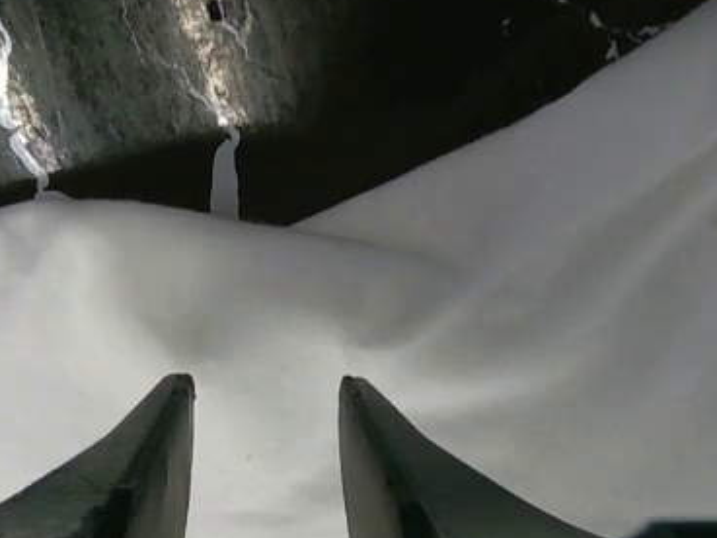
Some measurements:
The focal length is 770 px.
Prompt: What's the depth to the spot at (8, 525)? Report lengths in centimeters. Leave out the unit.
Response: 7.3

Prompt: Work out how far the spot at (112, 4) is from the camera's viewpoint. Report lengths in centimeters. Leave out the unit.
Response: 12.4

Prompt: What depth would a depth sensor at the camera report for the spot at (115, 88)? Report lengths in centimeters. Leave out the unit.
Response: 13.3

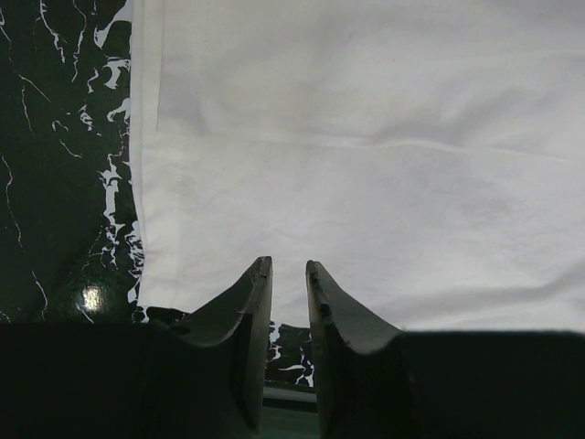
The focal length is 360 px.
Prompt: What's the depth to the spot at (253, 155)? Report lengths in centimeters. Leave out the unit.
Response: 20.1

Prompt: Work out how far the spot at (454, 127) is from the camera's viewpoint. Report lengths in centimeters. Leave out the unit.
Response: 19.1

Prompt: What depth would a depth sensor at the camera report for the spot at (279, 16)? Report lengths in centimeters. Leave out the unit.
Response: 16.1

